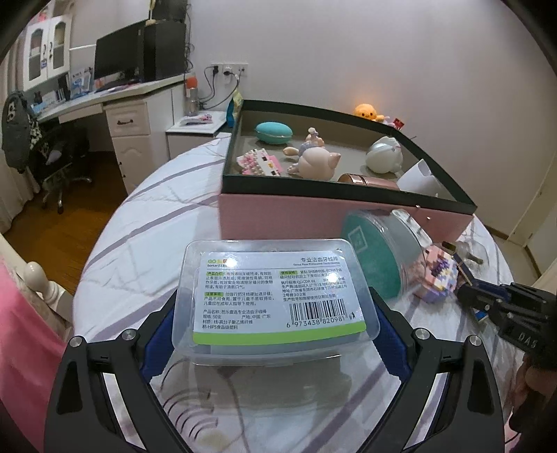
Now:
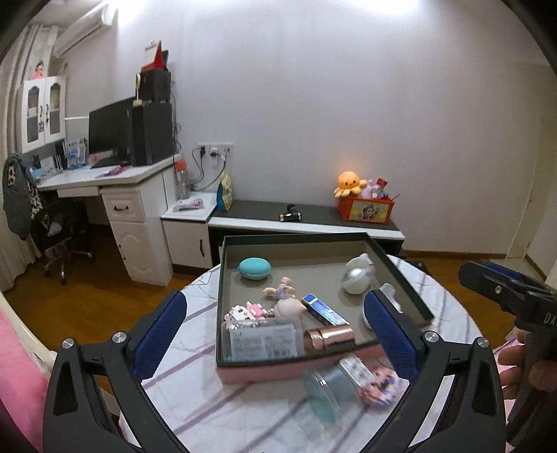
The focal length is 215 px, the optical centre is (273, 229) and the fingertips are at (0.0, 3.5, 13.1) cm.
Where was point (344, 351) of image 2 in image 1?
[391, 200]
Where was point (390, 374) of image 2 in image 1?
[442, 255]
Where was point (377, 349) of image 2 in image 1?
[425, 218]
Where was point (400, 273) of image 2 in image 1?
[431, 159]
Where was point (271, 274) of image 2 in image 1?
[291, 143]
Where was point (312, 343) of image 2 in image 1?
[351, 179]
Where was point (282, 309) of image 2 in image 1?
[309, 155]
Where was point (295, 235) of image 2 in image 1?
[318, 110]
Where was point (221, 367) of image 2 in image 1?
[228, 194]
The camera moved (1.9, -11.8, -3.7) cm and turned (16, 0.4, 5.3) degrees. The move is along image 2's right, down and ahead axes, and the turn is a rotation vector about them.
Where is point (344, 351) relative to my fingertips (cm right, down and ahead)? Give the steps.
In image 1: (391, 200)
Lens distortion: too large to triangulate
Depth by eye: about 18.6 cm
Right of the camera: about 7.3 cm
Down from the camera: about 12.5 cm
Offset = (right, down, depth) - fingertips = (7.3, 12.5, 18.6) - (0.0, 3.5, 13.1) = (7.3, 9.0, 5.5) cm
Is that point where the fingertips would close? no
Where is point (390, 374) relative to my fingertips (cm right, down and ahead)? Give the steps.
In image 1: (442, 255)
Lens distortion: too large to triangulate
Depth by eye: about 18.2 cm
Right of the camera: about 13.9 cm
Down from the camera: about 17.1 cm
Offset = (right, down, depth) - fingertips = (13.9, 17.1, 18.2) - (0.0, 3.5, 13.1) = (13.9, 13.6, 5.1) cm
Is that point where the fingertips would close? no
